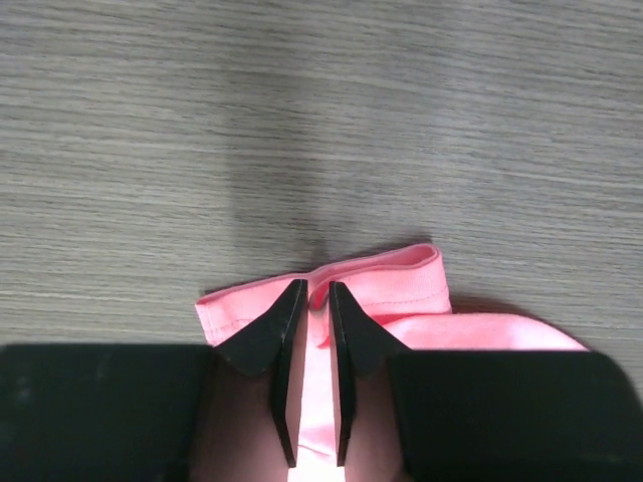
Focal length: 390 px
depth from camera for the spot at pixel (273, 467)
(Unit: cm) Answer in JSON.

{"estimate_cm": 7.9}

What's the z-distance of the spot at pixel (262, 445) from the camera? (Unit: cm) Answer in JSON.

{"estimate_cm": 6.5}

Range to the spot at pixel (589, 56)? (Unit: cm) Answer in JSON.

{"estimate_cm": 13.0}

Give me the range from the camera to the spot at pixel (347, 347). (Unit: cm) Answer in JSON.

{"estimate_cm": 8.3}

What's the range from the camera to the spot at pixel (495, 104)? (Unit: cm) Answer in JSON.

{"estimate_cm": 13.6}

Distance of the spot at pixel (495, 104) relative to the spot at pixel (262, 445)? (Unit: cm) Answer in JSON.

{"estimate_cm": 12.9}

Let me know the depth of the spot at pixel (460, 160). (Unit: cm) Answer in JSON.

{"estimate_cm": 14.4}

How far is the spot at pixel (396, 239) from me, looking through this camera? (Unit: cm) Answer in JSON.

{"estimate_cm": 15.7}

